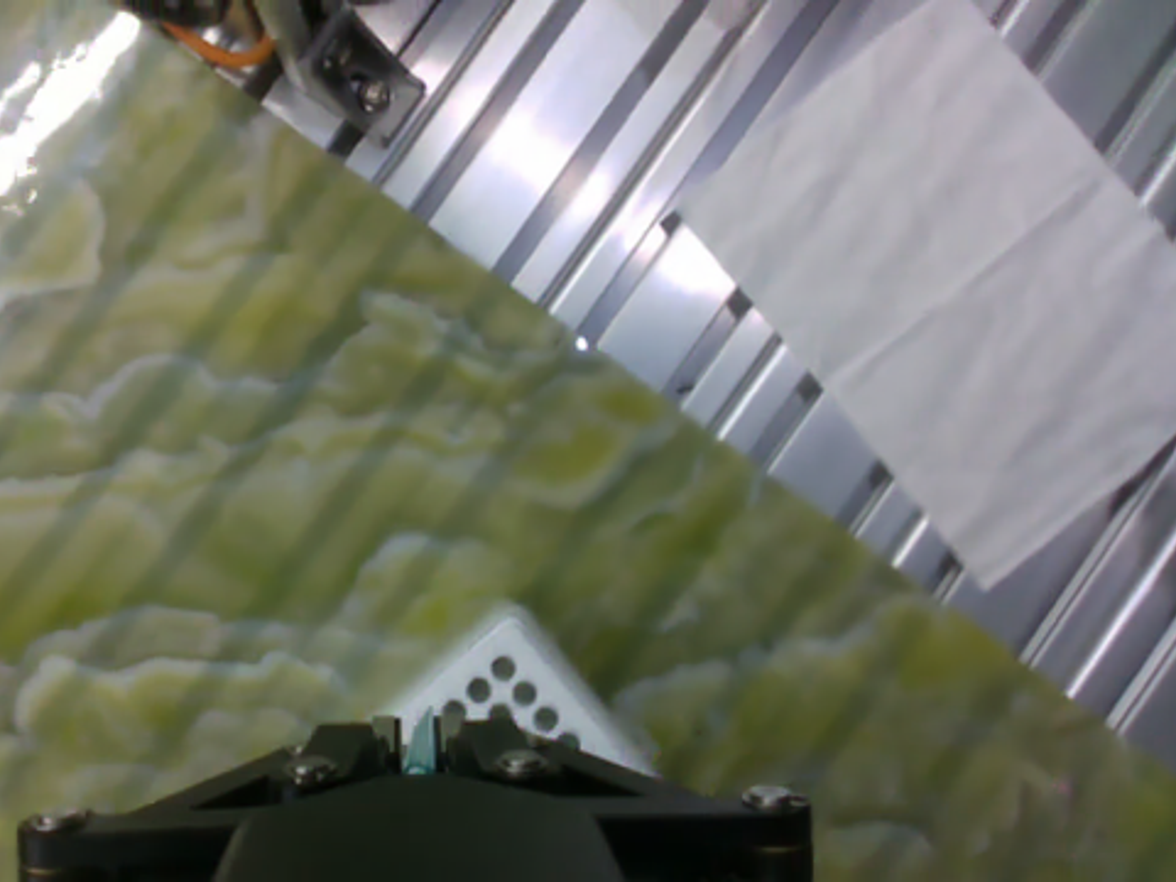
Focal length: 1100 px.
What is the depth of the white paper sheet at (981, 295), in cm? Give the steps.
Physical size ≈ 18.4 cm
Edges: (816, 91), (1128, 476)
Apparent size = √((1128 - 816)² + (476 - 91)²) = 496 px
Distance = focal length · physical size / apparent size = 1100 · 18.4 / 496 = 40.8 cm
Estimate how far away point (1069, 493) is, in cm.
41.3
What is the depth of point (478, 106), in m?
0.42
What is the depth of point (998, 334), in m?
0.42
